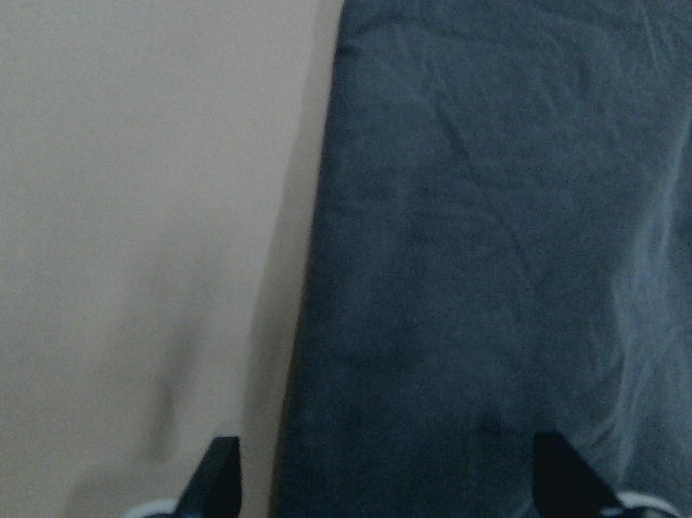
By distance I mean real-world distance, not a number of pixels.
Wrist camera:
Prompt: Tell me how far it is between the spot at (x=457, y=427) and the spot at (x=67, y=153).
Response: roughly 6.0 in

Prompt: How much greater is the camera distance to the spot at (x=400, y=384) than to the spot at (x=67, y=153)?
Response: It's 1.8 in farther away.

Prompt: Is the spot at (x=335, y=492) located more distant from the camera compared to the spot at (x=457, y=427)? Answer yes or no.
Response: No.

Prompt: What's the distance to the spot at (x=524, y=478) from the camera position?
Response: Approximately 7.7 in.

Prompt: Tell me the distance between the camera and the spot at (x=77, y=191).
Response: 5.1 in or so.

Prompt: Could you estimate how far the spot at (x=200, y=438) is from the camera?
Response: Somewhere near 5.5 in.

Prompt: distance between the spot at (x=400, y=384) and the spot at (x=77, y=191)?
Response: My estimate is 4.6 in.

Prompt: distance from the spot at (x=200, y=438) to the spot at (x=335, y=492)?
Response: I get 1.9 in.

